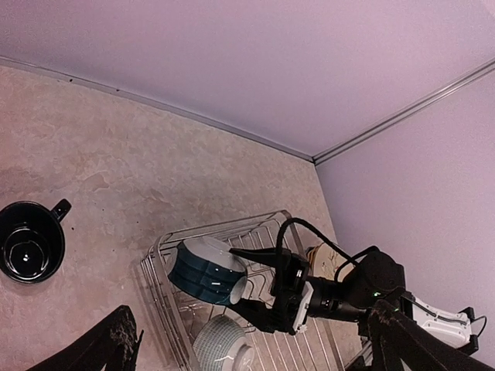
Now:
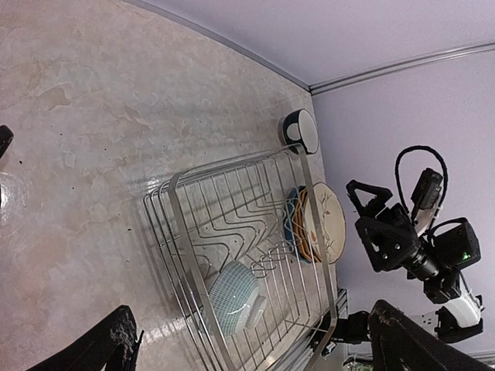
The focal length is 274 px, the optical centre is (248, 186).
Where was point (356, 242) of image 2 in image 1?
hidden
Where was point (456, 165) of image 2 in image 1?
[456, 201]
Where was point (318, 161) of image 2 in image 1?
[327, 224]
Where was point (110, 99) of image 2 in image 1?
[139, 183]
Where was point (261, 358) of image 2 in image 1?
out of view
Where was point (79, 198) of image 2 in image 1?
[118, 258]
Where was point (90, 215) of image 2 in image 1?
[127, 271]
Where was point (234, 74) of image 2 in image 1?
[239, 156]
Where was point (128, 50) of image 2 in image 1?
[150, 144]
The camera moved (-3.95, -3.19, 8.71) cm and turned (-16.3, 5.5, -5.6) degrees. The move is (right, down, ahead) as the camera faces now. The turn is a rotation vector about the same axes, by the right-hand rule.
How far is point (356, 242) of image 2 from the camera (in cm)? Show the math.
Match in image 1: hidden, so can't triangulate
Depth by eye: about 88.1 cm
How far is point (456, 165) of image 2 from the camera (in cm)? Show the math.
Match in image 1: (456, 201)
Lens distortion: too large to triangulate
Depth by eye: about 67.4 cm
